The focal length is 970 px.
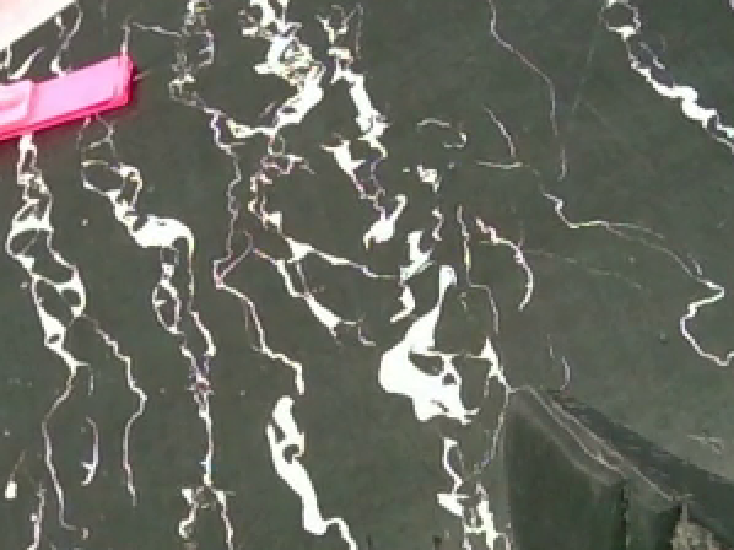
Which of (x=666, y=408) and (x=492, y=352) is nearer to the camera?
(x=666, y=408)

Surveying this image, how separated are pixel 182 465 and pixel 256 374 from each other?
0.043 metres

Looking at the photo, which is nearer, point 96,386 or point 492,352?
point 492,352

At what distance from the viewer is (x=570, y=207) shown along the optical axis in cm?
33.9

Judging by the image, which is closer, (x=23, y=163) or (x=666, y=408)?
(x=666, y=408)

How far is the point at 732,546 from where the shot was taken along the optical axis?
0.282 feet

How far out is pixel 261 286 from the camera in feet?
1.224

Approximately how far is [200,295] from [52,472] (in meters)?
0.091

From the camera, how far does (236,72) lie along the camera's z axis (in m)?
0.432

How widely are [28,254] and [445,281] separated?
202 millimetres

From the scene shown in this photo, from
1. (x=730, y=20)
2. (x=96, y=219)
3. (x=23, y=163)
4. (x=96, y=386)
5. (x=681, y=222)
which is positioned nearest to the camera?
(x=681, y=222)

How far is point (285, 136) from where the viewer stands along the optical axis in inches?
15.89

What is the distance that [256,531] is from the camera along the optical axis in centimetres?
32.7

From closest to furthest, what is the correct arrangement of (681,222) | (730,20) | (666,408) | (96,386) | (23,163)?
(666,408) < (681,222) < (730,20) < (96,386) < (23,163)

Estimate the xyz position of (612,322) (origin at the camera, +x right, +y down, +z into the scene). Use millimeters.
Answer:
(77, 15, 315)

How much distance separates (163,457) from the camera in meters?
0.354

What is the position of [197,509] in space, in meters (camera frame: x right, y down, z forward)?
(-0.061, 0.084, 0.339)

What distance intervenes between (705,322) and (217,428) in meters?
0.170

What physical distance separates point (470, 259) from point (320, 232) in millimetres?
62

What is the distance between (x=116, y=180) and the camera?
0.431 m

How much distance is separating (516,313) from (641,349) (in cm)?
4.2

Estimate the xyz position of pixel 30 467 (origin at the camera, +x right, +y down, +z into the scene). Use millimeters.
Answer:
(-135, 77, 374)

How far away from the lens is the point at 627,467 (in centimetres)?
10.9
